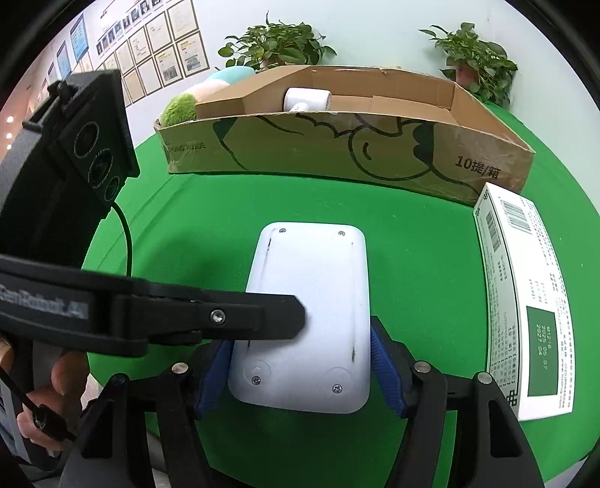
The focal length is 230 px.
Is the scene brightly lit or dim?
Brightly lit
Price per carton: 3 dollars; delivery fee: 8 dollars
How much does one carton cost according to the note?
One carton costs 3 dollars.
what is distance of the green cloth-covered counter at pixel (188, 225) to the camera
~21.3 cm
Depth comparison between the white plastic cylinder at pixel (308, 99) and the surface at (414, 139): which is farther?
the white plastic cylinder at pixel (308, 99)
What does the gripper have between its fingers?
A white rectangular object with rounded corners
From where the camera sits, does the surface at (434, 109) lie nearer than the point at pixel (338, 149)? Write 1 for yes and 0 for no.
0
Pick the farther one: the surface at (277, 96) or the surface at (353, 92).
the surface at (353, 92)
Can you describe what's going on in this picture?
A black gripper is reaching over a green surface towards a white rectangular object with rounded corners and screws. Behind it is an open cardboard box with a few items inside, and a white carton stands to the right. Leafy plants and framed papers on a white wall fill the background.
